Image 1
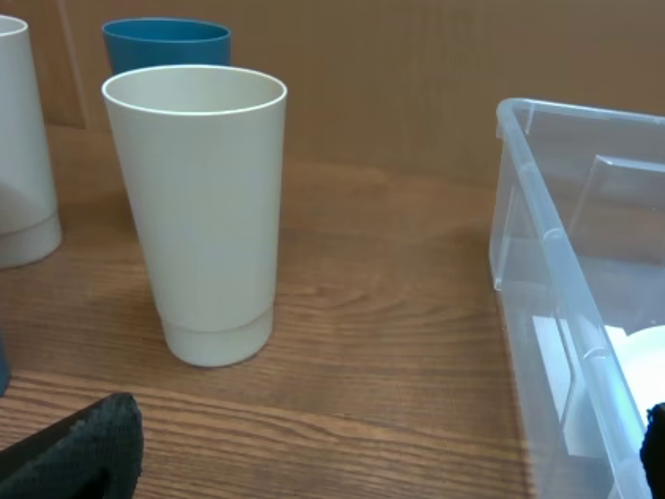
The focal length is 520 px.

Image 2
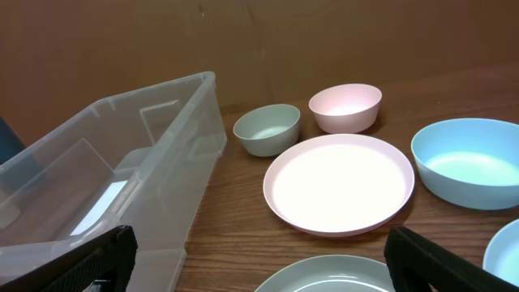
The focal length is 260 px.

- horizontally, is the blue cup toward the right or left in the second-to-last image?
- left
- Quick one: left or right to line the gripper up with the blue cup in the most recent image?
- right
